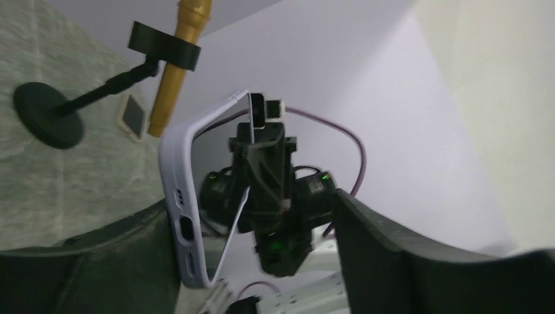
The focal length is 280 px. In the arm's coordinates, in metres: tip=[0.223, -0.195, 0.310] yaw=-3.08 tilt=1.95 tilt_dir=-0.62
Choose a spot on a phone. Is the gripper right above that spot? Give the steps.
Phone: pixel (184, 155)
Where the gripper would land: left of the image
Error right in the image ≈ -0.024 m (as if seen from straight overhead; perspective puts the point's pixel right of the landing spot)
Error up in the image ≈ -0.060 m
Image right, in the arm's axes = (cos(yaw), sin(yaw)) = (cos(-3.08), sin(-3.08)) = (-0.998, -0.062)
Image up, in the arm's axes = (-sin(yaw), cos(yaw)) = (0.062, -0.998)
Move = error right · image right + error up · image up = -0.024 · (-0.998, -0.062) + (-0.060) · (0.062, -0.998) = (0.020, 0.061) m
New position = tip + move = (0.223, -0.195) + (0.020, 0.061) = (0.243, -0.134) m
Length of the move = √(0.020² + 0.061²) = 0.064 m
Lined up (within 0.02 m)? 0.064 ≥ 0.02, so no
